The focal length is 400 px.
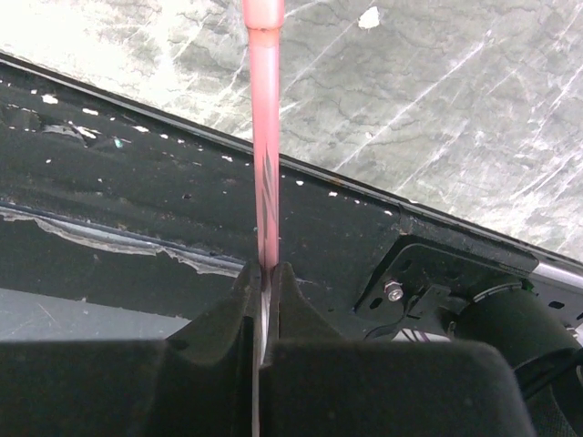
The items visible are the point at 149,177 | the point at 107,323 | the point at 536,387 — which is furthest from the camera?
the point at 107,323

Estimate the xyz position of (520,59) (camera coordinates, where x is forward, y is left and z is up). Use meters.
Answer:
(0.194, -0.113, 0.078)

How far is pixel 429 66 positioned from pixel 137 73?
0.439 feet

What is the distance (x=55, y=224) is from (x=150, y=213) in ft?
0.15

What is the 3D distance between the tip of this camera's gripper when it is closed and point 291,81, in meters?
0.09

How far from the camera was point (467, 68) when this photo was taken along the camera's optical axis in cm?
19.2

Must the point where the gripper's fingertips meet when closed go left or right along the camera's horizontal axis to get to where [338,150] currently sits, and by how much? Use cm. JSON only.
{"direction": "right", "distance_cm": 3.3}

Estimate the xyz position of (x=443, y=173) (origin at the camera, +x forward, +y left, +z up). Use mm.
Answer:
(226, -86, 26)

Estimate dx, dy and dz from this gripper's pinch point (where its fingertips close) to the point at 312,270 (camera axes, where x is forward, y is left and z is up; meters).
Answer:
(0.098, -0.022, -0.015)

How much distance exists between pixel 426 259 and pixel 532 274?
95mm

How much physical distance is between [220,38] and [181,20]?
0.055 ft

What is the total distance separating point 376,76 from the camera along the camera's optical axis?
18.6 centimetres

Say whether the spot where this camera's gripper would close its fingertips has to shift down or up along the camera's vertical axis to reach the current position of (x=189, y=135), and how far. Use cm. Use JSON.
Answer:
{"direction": "up", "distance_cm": 5.8}

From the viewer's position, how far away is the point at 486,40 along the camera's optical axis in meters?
0.19

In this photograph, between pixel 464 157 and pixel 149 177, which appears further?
pixel 464 157

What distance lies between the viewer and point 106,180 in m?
0.19

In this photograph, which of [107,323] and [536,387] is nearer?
[536,387]

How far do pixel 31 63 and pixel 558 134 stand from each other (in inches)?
10.49

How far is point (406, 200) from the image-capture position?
233mm

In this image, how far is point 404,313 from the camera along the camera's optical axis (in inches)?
11.02

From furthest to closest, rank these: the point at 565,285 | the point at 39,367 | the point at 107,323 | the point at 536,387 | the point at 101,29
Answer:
1. the point at 565,285
2. the point at 107,323
3. the point at 536,387
4. the point at 101,29
5. the point at 39,367

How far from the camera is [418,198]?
23.3 centimetres

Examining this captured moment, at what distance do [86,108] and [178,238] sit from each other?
80mm

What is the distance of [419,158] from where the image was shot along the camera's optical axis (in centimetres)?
21.7

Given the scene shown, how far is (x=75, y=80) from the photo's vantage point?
0.16 meters

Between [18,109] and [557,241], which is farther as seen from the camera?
[557,241]

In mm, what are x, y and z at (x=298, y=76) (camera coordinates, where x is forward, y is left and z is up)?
(180, -3, 65)
